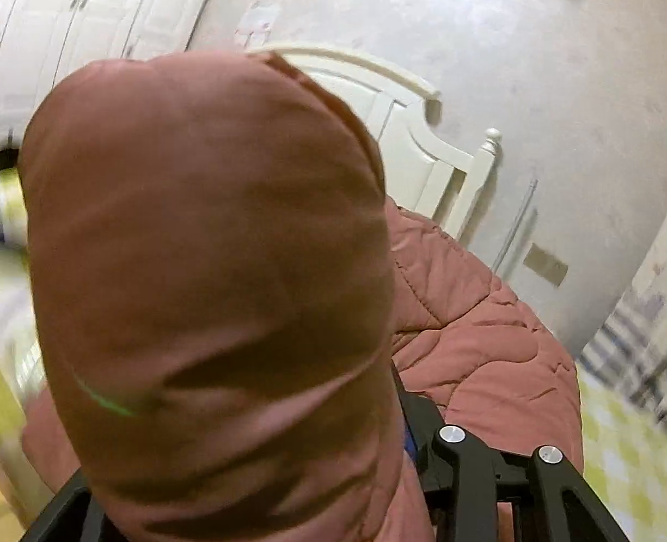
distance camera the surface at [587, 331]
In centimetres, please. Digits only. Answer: 102.5
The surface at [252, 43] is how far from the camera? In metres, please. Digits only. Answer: 1.476
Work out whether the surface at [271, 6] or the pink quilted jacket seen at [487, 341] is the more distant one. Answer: surface at [271, 6]
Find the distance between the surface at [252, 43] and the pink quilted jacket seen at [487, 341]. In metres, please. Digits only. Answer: 1.867
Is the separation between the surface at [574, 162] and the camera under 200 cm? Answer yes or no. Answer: yes
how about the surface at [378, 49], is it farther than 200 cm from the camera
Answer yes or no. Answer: no
